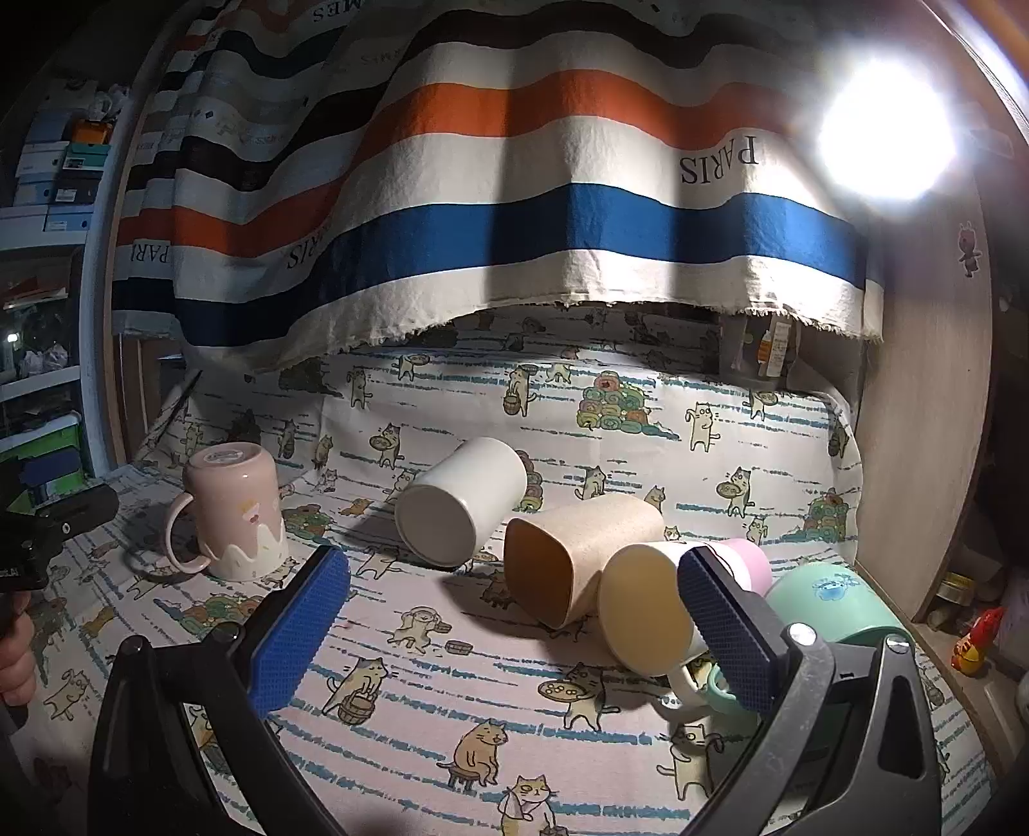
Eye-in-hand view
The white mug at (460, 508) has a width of 6.9 centimeters.
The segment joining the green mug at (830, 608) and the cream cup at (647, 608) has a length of 10.3 centimeters.
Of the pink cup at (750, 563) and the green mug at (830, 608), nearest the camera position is the green mug.
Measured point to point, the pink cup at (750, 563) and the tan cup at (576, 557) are 11.7 centimeters apart.
